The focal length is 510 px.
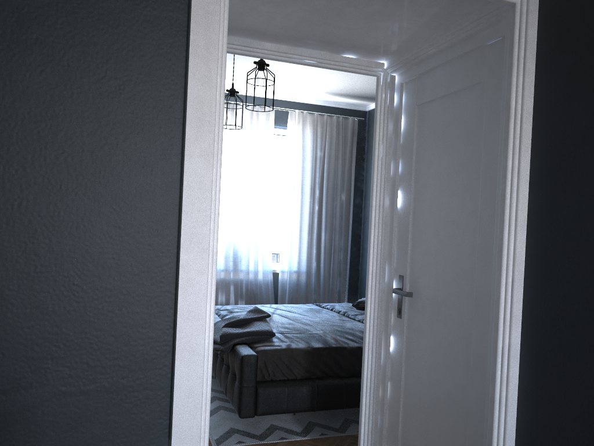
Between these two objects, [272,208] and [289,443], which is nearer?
[289,443]

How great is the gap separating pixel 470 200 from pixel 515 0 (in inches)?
28.6

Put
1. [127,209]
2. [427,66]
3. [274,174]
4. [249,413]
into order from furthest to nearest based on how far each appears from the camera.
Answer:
[274,174] > [249,413] > [427,66] > [127,209]

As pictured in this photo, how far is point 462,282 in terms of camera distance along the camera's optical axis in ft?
6.83

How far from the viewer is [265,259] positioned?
241 inches

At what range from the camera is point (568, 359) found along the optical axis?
5.07 ft

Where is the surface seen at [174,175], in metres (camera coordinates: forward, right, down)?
(1.37, -0.33, -0.15)

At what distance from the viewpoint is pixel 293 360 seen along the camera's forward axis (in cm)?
346

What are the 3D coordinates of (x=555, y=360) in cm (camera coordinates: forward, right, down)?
(159, 80, 40)

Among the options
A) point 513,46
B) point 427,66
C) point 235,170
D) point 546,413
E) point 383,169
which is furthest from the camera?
point 235,170

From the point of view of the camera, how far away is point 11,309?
4.12ft

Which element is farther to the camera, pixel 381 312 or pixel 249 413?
pixel 249 413

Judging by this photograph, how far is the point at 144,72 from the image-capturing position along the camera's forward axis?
1343mm

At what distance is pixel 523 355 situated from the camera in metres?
1.71

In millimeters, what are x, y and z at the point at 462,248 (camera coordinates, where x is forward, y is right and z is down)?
(2086, 672, 71)

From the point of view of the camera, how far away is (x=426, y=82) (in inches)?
93.4

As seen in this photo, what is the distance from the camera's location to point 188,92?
1344mm

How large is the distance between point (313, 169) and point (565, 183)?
4849 mm

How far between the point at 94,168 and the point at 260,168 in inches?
193

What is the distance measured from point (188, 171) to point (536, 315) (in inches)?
46.8

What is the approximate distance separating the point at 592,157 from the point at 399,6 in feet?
2.95

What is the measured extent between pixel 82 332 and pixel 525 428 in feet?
4.62

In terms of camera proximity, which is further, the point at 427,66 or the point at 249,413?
the point at 249,413
